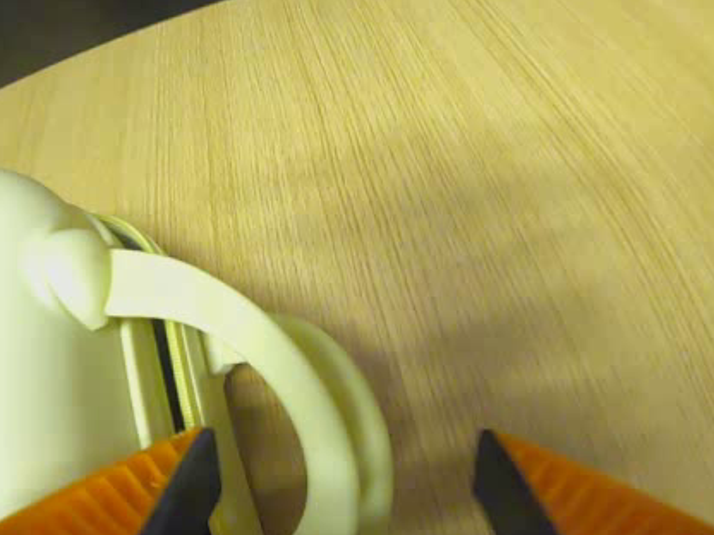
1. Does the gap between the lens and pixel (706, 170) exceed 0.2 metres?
Yep
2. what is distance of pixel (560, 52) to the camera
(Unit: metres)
About 0.311 metres
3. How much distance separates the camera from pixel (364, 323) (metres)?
About 0.245 metres
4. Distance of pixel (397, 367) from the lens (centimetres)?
About 23.2 centimetres
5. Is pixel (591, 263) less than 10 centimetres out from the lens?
Nope
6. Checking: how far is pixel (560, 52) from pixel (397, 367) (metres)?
About 0.247 metres
